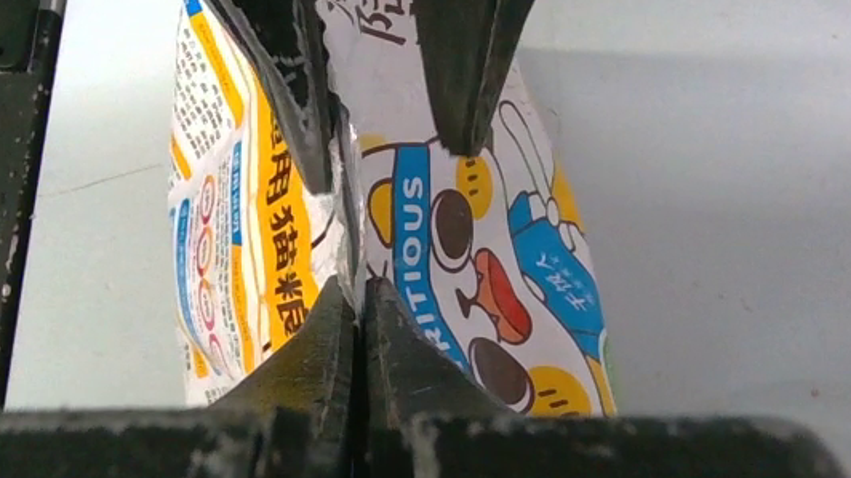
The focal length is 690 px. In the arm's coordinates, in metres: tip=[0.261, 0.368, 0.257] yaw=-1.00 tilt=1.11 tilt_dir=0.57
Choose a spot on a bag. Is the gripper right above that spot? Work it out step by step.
Bag: at (479, 256)
Spot straight below the gripper: (368, 337)
Error right in the picture ~ 0.037 m
Error up in the picture ~ 0.018 m
Picture right, in the arm's axes = (cos(yaw), sin(yaw)) = (cos(-1.00), sin(-1.00)) = (0.540, -0.841)
Picture up, in the arm's axes = (-sin(yaw), cos(yaw)) = (0.841, 0.540)
Move = error right * picture right + error up * picture up = 0.037 * (0.540, -0.841) + 0.018 * (0.841, 0.540) = (0.035, -0.021) m
New position = tip + move = (0.261, 0.368) + (0.035, -0.021) = (0.296, 0.347) m
Length of the move = sqrt(0.035**2 + (-0.021)**2) = 0.041 m
Lined up (within 0.02 m)? 0.041 >= 0.02, so no
